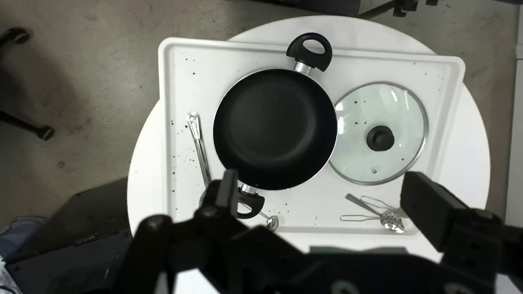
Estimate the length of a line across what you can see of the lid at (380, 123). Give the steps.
True span ≈ 24.7 cm
Opposite edges: (375, 184), (384, 82)
Span in pixels = √((384 - 375)² + (184 - 82)²) = 102 px
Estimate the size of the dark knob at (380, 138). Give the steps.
True span ≈ 5.8 cm
Opposite edges: (380, 125), (380, 151)
Span in pixels = 151 - 125 = 26 px
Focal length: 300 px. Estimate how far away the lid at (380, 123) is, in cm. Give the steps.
Distance = focal length × true span / span in pixels = 300 × 24.7 / 102 = 72.6 cm
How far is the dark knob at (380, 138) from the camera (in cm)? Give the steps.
Distance = focal length × true span / span in pixels = 300 × 5.8 / 26 = 66.9 cm
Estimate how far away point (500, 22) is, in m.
1.413
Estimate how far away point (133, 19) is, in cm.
132.5
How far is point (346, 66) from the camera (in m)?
0.664
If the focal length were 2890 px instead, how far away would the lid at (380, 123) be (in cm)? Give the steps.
Distance = focal length × true span / span in pixels = 2890 × 24.7 / 102 = 699.8 cm
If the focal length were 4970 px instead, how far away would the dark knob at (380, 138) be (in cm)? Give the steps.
Distance = focal length × true span / span in pixels = 4970 × 5.8 / 26 = 1108.7 cm
